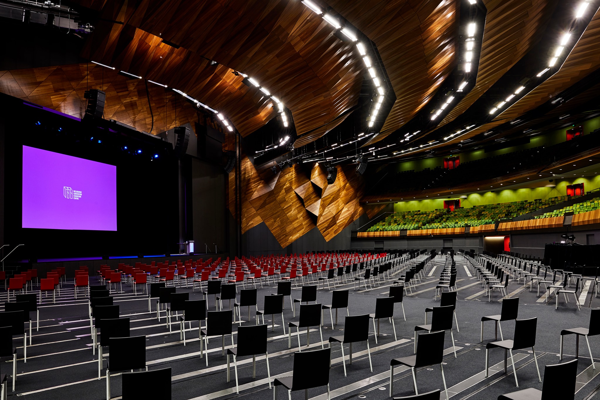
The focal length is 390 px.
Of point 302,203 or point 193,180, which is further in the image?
point 302,203

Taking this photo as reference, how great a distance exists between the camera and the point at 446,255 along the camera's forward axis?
3153 cm

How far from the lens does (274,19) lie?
32.5 ft

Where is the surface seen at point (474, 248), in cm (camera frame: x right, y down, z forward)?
(1529, 422, 3466)

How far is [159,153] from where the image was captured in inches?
811

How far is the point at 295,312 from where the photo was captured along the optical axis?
871 centimetres

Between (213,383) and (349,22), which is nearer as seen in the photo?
(213,383)

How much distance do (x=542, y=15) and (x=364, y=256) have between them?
16.6 metres

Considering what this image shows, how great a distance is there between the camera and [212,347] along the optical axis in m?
6.10

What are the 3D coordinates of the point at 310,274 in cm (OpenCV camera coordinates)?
(45, 334, 1770)

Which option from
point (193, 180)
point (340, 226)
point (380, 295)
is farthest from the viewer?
point (340, 226)

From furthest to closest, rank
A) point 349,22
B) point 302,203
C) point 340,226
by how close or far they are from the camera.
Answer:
point 340,226
point 302,203
point 349,22

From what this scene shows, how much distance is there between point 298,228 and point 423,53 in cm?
2201

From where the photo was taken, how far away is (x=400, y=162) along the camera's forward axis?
46031mm

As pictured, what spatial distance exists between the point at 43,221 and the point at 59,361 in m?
12.8

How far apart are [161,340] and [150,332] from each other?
75cm

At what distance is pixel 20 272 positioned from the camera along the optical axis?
13.5 metres

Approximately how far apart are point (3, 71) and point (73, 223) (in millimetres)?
6690

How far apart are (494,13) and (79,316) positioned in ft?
41.4

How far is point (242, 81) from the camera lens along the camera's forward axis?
619 inches

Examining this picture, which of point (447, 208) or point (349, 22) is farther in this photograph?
point (447, 208)

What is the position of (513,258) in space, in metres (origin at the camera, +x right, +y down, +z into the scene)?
(10.12, 2.78, 18.75)

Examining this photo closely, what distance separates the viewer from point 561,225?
22.0 metres
